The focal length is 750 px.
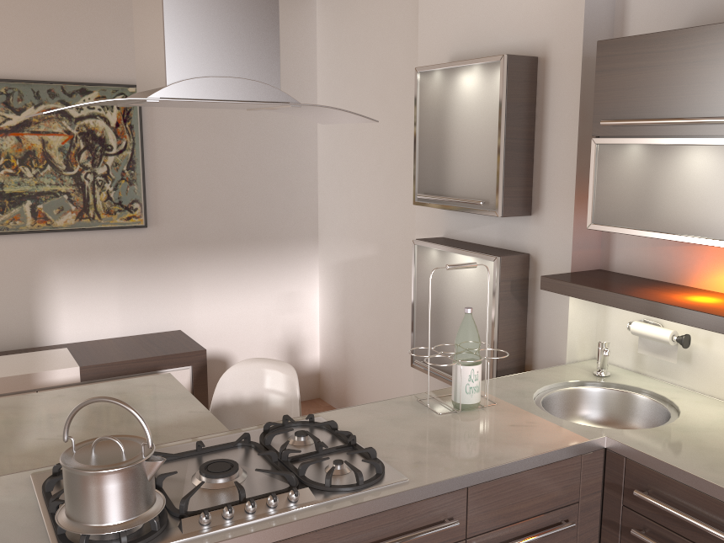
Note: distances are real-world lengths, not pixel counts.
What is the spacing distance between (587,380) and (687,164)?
0.87 metres

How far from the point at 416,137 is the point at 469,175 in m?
0.41

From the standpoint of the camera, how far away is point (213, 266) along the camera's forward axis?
4614mm

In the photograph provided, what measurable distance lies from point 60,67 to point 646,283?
319 centimetres

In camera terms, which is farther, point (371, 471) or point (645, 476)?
point (645, 476)

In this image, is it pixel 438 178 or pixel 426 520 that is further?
pixel 438 178

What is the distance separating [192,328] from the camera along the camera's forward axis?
4.61 metres

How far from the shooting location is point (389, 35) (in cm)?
398

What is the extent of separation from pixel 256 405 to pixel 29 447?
894mm

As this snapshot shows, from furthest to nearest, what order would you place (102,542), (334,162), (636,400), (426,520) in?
(334,162) > (636,400) > (426,520) > (102,542)

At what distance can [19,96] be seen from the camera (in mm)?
3951

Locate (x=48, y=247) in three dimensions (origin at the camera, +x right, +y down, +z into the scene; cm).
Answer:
(-171, -13, 414)

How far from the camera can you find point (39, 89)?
13.1 feet

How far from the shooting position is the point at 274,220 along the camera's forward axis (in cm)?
477

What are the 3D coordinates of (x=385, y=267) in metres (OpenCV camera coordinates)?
(0.13, -0.02, 4.21)

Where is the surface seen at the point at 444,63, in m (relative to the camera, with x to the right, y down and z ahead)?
(0.34, -0.85, 3.04)

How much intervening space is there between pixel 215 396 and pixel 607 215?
1716 mm

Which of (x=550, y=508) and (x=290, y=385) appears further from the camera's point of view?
(x=290, y=385)

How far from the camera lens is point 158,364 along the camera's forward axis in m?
3.98

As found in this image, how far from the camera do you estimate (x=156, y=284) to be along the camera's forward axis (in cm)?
446

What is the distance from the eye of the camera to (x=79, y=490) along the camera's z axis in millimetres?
1512

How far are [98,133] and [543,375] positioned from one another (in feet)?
9.26

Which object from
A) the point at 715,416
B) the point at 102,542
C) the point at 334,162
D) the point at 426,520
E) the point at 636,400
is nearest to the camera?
the point at 102,542
